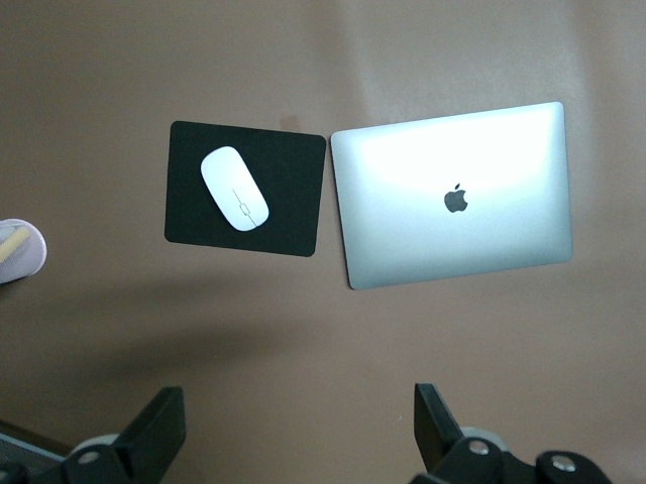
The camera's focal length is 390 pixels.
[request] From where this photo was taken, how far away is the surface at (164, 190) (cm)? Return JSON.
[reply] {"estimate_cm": 52.4}
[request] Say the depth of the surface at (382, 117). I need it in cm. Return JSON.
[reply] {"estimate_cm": 50.8}
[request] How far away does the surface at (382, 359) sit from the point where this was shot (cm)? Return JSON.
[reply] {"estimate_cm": 55.0}
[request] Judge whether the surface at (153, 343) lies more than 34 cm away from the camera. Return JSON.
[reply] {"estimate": true}
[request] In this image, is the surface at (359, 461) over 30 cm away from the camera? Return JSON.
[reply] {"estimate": true}
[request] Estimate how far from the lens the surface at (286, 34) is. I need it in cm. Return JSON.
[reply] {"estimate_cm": 49.7}
